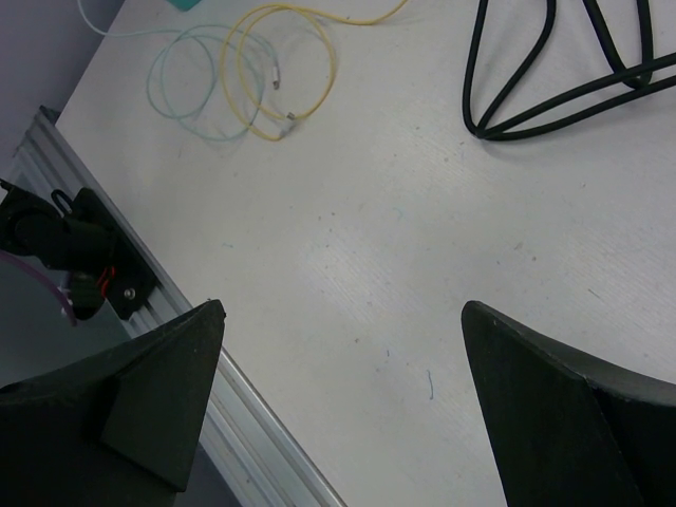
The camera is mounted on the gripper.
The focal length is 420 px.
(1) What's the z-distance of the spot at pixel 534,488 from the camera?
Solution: Around 4 inches.
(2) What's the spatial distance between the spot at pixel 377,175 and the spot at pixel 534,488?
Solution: Around 13 inches.
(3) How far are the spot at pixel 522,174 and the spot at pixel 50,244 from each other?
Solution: Around 19 inches.
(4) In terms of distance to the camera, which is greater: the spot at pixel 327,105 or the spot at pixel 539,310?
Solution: The spot at pixel 327,105.
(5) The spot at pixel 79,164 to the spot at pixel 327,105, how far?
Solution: Around 16 inches.
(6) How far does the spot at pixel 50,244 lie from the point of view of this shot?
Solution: Around 17 inches.
